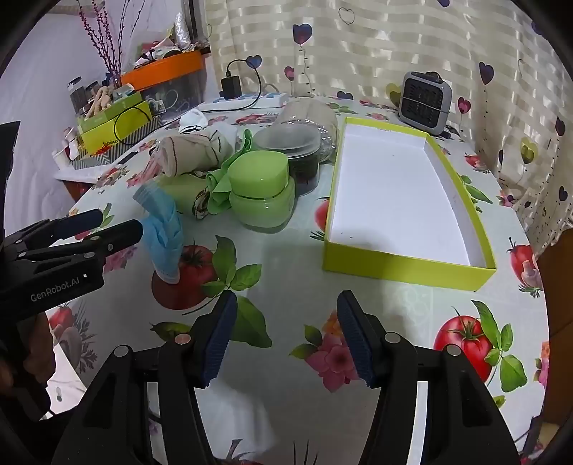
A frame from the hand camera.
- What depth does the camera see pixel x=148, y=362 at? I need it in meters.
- 0.061 meters
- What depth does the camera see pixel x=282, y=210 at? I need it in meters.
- 0.184 meters
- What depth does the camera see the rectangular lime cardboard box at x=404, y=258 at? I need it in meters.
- 0.134 meters
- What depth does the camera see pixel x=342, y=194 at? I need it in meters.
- 0.225 meters
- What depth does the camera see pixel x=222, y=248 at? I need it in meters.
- 0.192 meters
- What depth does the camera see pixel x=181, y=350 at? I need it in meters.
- 0.066 meters
